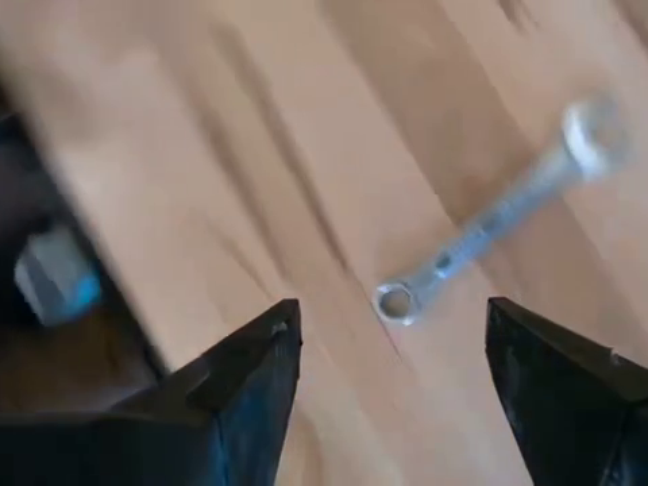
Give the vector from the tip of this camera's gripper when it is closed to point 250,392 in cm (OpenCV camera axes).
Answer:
(-3.0, 0.4, -4.4)

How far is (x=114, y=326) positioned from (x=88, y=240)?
55mm

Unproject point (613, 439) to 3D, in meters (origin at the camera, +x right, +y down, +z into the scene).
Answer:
(0.042, 0.028, 0.060)

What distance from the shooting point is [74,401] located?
30.4cm

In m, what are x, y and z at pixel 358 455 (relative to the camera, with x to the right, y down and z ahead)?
(0.018, 0.111, 0.228)

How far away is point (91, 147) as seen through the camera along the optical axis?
0.269 meters

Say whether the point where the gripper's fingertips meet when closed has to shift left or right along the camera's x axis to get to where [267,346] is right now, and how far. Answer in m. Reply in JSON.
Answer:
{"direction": "left", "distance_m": 0.029}

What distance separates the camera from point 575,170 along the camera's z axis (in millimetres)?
169

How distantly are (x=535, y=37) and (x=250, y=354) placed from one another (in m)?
0.169

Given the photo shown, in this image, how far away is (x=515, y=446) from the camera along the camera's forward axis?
0.641 feet

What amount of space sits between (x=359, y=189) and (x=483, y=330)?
86 millimetres

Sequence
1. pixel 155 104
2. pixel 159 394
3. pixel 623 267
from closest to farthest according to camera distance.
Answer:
pixel 159 394 → pixel 623 267 → pixel 155 104

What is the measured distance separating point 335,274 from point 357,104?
8.2 cm

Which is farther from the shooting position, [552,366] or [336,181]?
[336,181]

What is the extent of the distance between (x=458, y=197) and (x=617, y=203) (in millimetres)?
63

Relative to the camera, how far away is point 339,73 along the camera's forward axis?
0.664 ft

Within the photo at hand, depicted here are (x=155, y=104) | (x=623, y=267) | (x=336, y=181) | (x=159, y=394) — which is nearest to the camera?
(x=159, y=394)

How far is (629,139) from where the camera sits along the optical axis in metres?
0.160

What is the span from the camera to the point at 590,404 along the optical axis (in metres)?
0.065

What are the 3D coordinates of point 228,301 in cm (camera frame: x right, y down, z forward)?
(-5.2, 3.2, 24.5)

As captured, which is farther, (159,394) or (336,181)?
(336,181)

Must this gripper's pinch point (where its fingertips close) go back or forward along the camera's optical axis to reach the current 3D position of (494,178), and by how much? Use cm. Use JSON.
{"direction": "forward", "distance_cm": 7.4}

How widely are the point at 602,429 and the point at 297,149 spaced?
0.179m

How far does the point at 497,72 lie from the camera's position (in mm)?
176

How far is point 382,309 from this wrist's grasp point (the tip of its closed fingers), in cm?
10.4

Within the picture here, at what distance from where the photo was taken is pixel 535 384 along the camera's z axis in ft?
0.267
